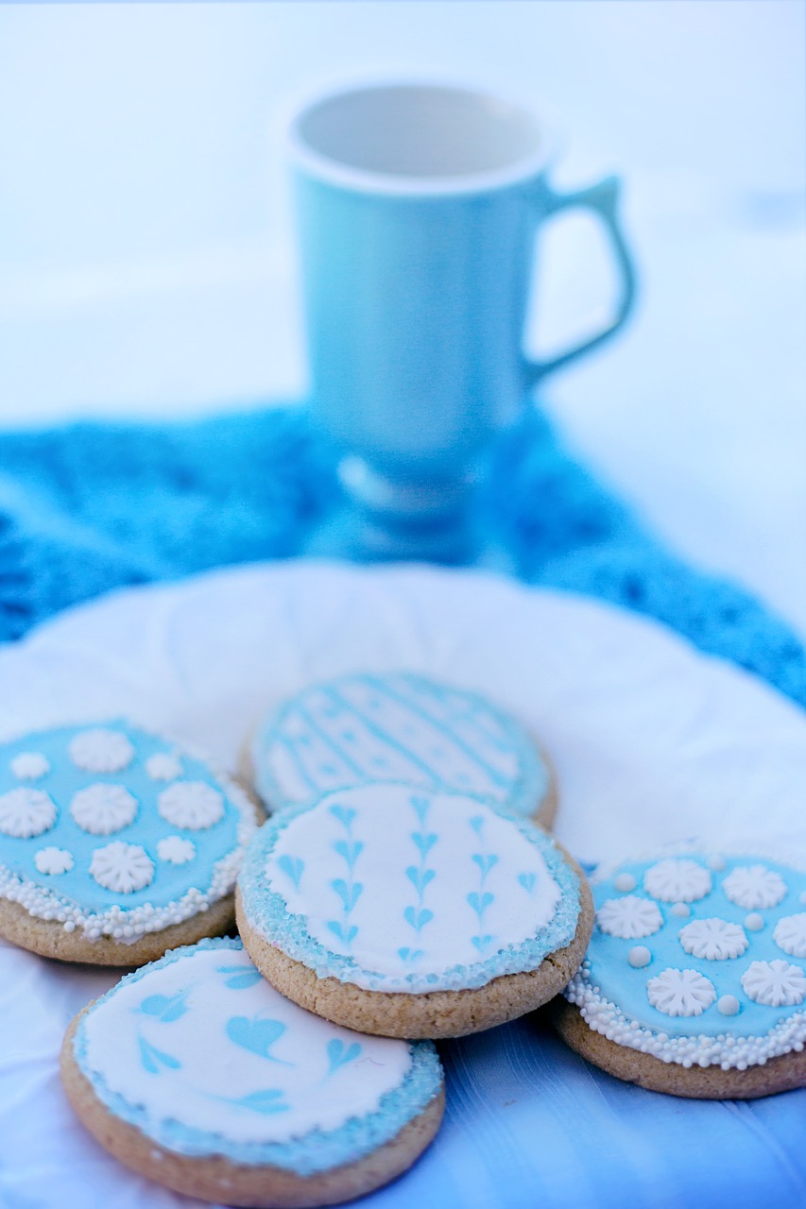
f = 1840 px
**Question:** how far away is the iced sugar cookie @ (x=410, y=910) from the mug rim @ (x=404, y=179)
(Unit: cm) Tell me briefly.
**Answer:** Just about 21.8 cm.

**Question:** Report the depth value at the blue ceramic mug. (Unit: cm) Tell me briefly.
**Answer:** It's roughly 52.6 cm from the lens.

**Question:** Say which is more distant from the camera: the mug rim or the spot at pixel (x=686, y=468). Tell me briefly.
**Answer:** The farther one is the spot at pixel (x=686, y=468).

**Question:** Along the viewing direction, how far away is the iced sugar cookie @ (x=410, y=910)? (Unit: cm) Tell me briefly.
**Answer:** Depth: 41.9 cm.

